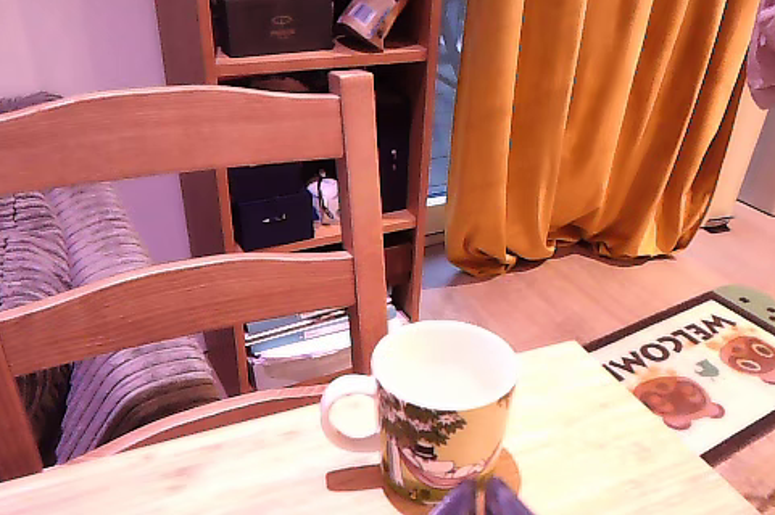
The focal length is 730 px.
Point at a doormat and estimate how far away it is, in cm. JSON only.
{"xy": [729, 362], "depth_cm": 183.0}
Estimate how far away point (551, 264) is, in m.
2.185
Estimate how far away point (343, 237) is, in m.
0.643
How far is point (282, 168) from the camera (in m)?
1.292
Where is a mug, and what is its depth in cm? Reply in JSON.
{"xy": [442, 382], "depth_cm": 44.7}
